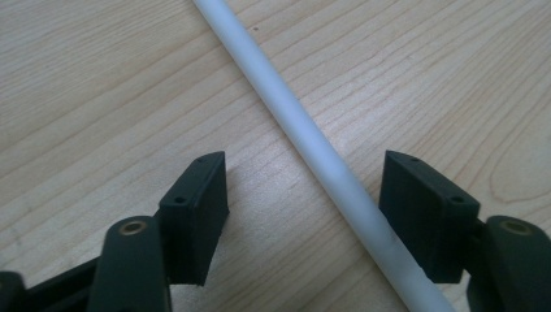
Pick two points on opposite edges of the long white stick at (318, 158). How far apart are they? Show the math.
Real span ≈ 1.2 cm
Endpoints: (308, 166), (332, 148)
Span in pixels = √((332 - 308)² + (166 - 148)²) = 30 px
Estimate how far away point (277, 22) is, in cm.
13.6
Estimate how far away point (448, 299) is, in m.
0.085
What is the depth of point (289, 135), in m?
0.117
